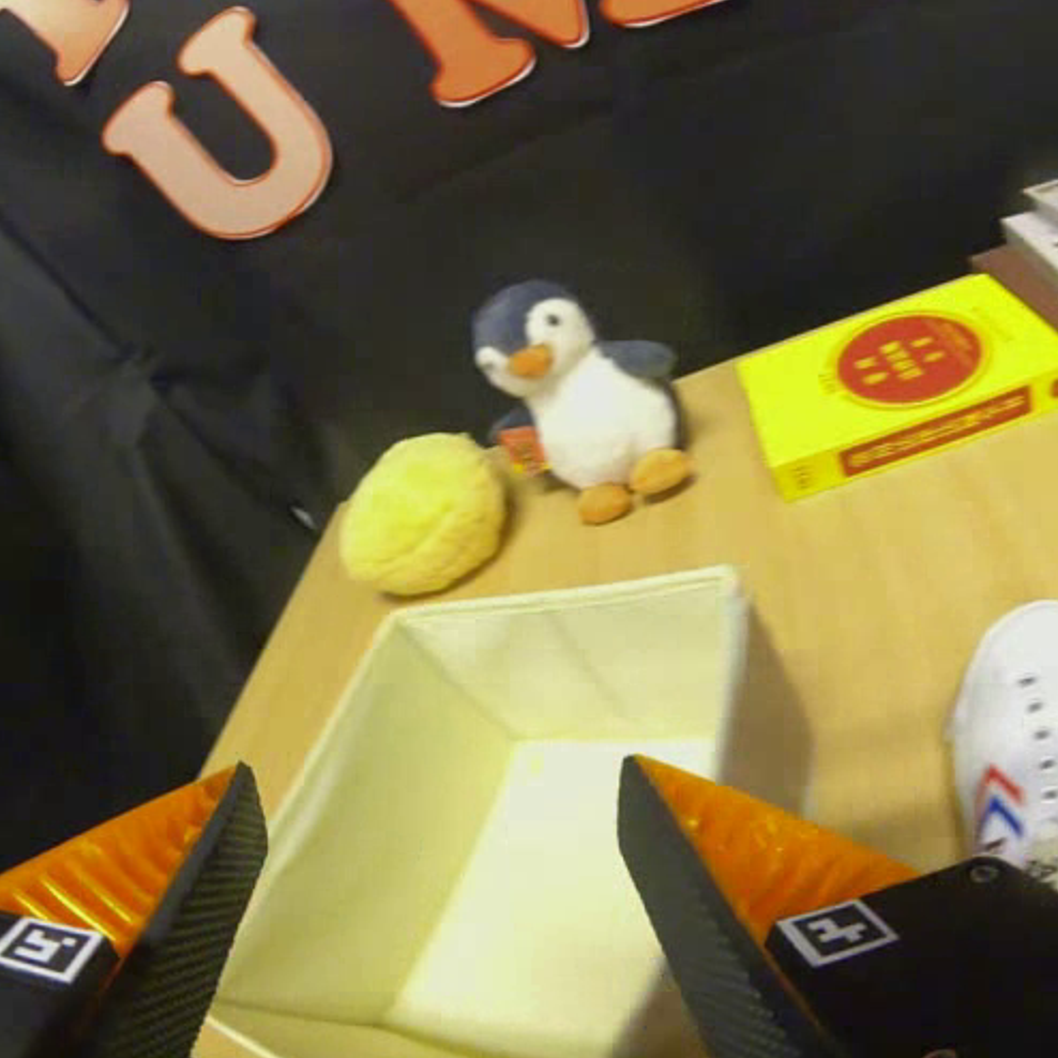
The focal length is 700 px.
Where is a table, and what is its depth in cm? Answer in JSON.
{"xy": [900, 587], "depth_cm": 35.8}
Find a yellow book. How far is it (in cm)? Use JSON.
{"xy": [907, 380], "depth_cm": 44.0}
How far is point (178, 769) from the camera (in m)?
1.017
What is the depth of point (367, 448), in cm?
106.0
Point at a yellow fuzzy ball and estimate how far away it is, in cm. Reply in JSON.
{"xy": [425, 515], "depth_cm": 59.5}
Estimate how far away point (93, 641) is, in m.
0.970
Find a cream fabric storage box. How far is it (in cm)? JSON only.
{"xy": [536, 662], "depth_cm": 34.0}
